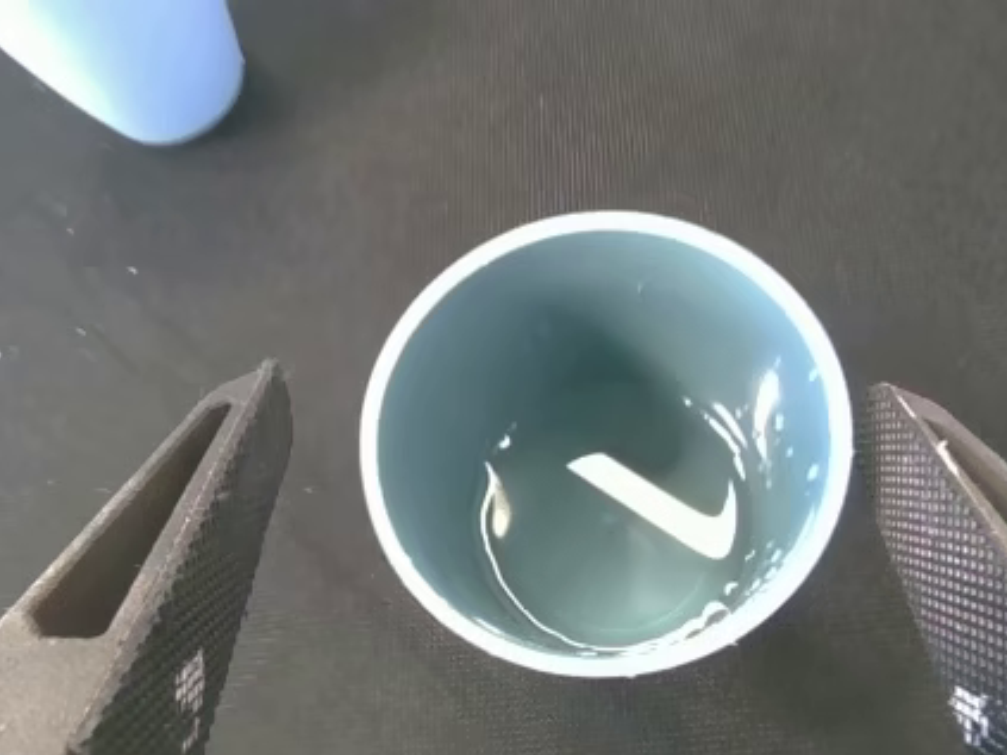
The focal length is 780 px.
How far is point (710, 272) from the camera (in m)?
0.12
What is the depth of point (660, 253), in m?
0.13
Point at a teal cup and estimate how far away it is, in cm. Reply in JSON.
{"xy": [632, 444], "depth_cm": 20.4}
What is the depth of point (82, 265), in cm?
26.2
